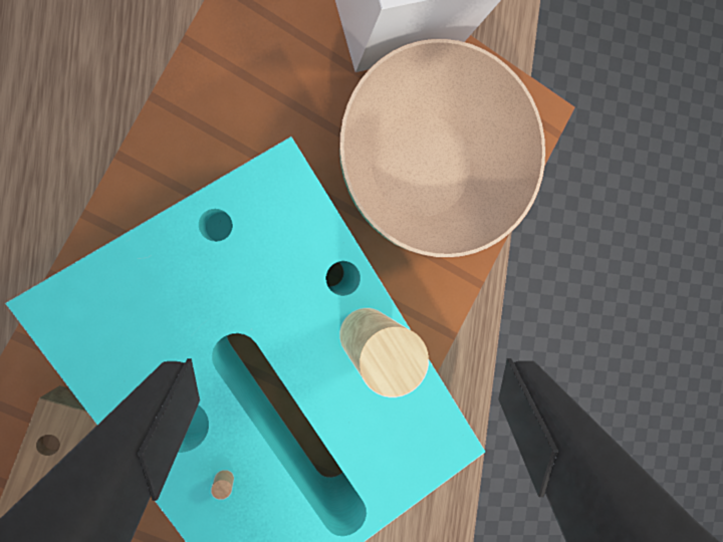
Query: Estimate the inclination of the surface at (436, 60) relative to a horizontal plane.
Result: 70°
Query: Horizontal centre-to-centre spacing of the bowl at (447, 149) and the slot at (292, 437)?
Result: 7 in
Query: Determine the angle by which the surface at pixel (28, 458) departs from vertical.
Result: 90°
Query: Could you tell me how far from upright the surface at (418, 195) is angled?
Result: 90°
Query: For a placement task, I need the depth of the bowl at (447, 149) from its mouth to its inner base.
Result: 2 in
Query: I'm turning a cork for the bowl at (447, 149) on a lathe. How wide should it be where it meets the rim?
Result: 5 in
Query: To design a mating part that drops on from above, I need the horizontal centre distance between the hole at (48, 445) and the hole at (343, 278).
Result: 7 in
